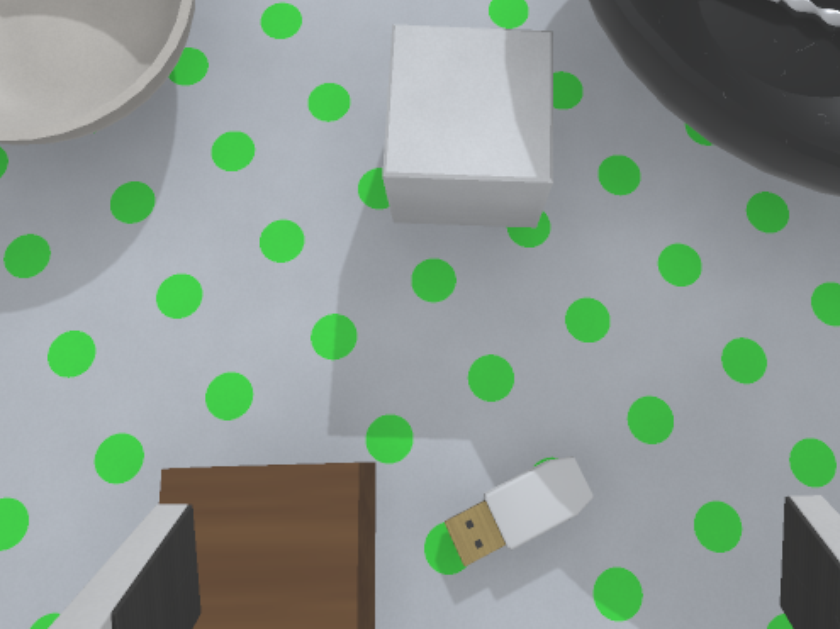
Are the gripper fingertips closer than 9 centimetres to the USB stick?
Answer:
yes
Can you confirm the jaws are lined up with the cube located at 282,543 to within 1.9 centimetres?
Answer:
no
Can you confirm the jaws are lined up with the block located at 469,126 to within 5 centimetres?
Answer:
no
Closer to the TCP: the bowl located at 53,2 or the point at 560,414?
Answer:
the point at 560,414
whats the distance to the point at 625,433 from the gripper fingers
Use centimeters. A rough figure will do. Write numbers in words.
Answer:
eight centimetres
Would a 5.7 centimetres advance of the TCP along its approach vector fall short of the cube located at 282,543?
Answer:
no
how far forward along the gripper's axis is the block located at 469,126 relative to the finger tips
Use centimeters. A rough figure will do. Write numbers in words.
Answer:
seven centimetres
